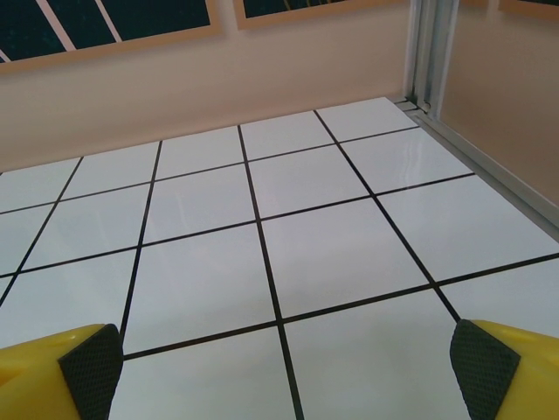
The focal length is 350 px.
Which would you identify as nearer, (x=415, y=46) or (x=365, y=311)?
(x=365, y=311)

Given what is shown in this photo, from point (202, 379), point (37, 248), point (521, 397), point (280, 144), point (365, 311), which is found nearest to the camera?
point (521, 397)

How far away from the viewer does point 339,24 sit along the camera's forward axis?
430mm

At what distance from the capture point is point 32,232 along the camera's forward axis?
0.321m

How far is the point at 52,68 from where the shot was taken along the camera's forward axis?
15.76 inches

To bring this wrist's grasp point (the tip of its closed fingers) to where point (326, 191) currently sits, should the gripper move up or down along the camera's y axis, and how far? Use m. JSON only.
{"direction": "up", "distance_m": 0.055}

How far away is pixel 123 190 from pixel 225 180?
11.0cm

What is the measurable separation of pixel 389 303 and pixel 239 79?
34.5cm

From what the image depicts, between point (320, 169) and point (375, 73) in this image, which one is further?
point (375, 73)

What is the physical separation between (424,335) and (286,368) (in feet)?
0.265

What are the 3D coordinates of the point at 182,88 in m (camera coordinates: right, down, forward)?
(-0.122, -0.159, 0.437)

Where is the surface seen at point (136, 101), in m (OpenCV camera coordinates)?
(-0.181, -0.143, 0.435)

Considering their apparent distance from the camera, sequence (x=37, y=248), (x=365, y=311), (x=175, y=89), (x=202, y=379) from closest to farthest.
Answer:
(x=202, y=379) → (x=365, y=311) → (x=37, y=248) → (x=175, y=89)

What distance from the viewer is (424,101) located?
463mm

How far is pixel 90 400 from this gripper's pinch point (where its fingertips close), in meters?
0.049

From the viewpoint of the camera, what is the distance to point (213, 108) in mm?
457

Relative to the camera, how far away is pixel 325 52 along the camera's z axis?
1.462 feet

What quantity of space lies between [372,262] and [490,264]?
0.076 metres

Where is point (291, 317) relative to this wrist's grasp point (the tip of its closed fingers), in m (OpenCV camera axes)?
(0.006, 0.030, 0.123)

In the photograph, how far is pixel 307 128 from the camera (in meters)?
0.417

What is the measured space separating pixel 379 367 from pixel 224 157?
10.77 inches

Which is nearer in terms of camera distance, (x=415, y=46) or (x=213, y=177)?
(x=213, y=177)

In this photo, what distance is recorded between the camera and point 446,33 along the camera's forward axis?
1.370 ft

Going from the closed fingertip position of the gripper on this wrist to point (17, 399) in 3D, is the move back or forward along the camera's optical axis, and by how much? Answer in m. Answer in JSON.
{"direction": "back", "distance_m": 0.033}

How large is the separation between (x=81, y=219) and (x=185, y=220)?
0.109 metres

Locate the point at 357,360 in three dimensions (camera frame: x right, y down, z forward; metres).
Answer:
(0.043, 0.080, 0.189)

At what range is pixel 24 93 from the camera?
1.343 ft
